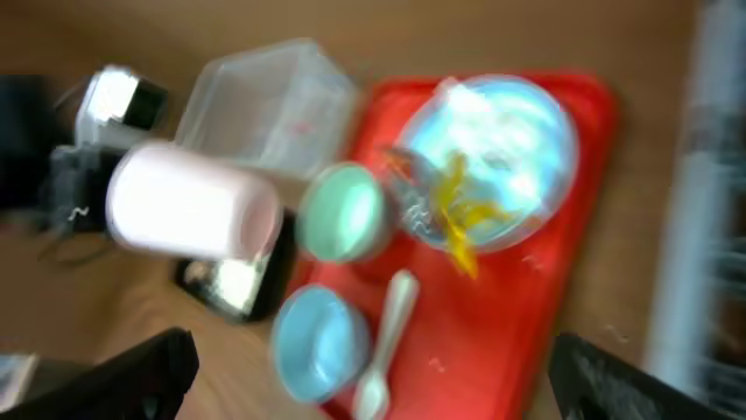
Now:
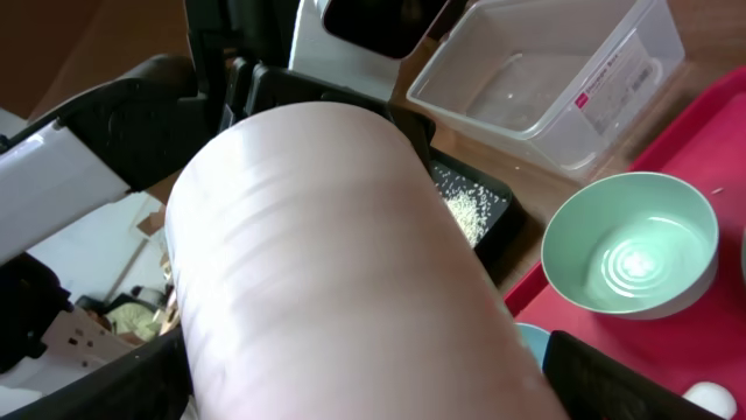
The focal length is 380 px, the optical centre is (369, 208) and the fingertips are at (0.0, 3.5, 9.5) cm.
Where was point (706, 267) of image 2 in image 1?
[382, 209]
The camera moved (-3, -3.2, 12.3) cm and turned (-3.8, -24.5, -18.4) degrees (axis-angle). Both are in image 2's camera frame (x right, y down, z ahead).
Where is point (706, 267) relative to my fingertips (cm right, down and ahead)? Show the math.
Same point in image 1: (382, 209)
Lens distortion: small
With the camera's turn undone = (382, 209) rotated by (3.8, 24.5, 18.4) degrees = (558, 215)
Disparity in x = 558 − 706 = -148 px
Pixels from centre = 558 − 369 = 189 px
Depth = (focal length × move right − pixels from centre × move ahead) ÷ disparity = (380 × (-3) − 189 × 12.3) ÷ (-148) = (-1140 − 2324.7) ÷ (-148) = -3464.7 ÷ (-148) = 23.4 cm
Right of the camera ≈ 21.1 cm
Down from the camera ≈ 3.7 cm
Offset = (right, down, depth) − fingertips = (21.1, 3.7, 23.4) − (0.0, 3.5, 9.5) = (21.1, 0.2, 13.9) cm
Would closing now pinch that exact spot? no
